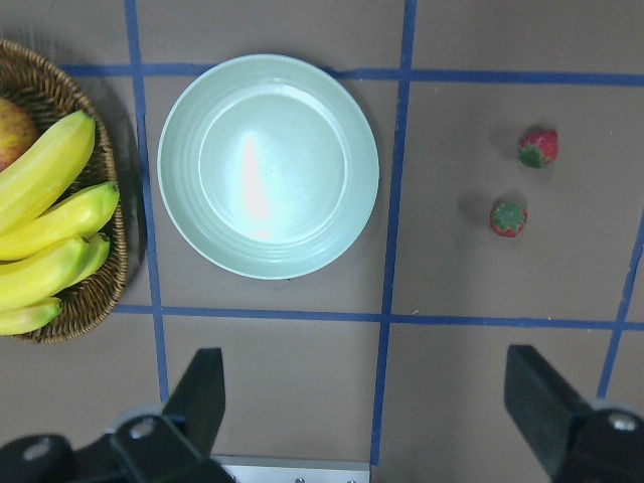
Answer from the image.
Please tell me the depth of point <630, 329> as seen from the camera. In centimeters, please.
48.1 cm from the camera.
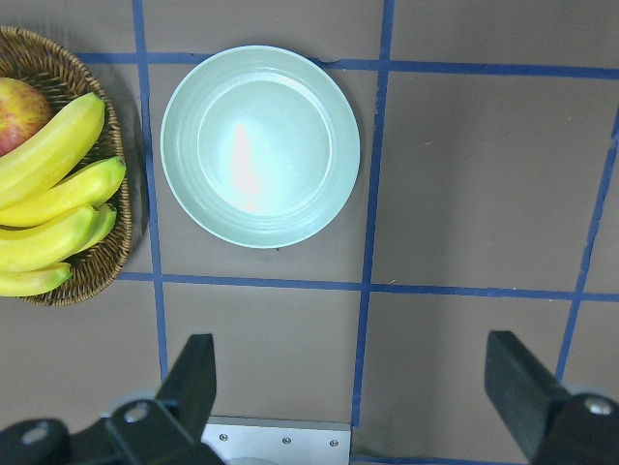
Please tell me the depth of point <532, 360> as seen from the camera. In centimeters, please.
12.1 cm from the camera.
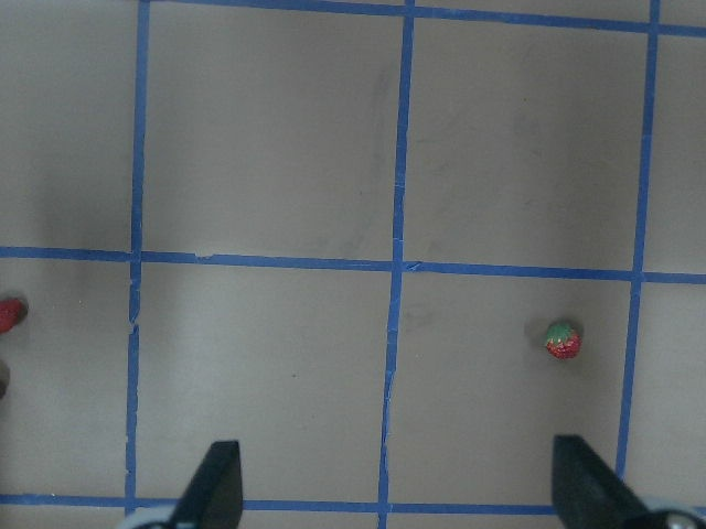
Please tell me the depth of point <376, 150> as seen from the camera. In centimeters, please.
47.8 cm from the camera.
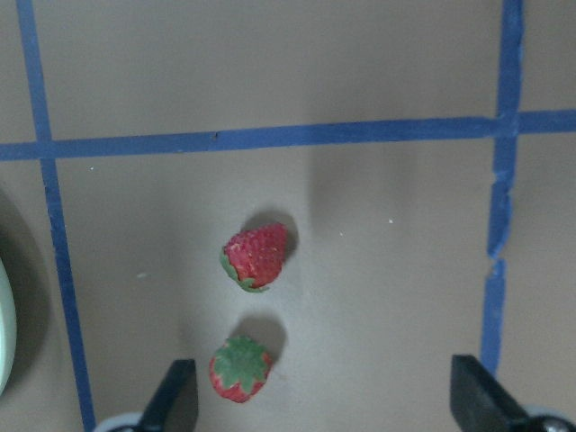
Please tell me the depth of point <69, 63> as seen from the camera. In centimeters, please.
21.8 cm from the camera.
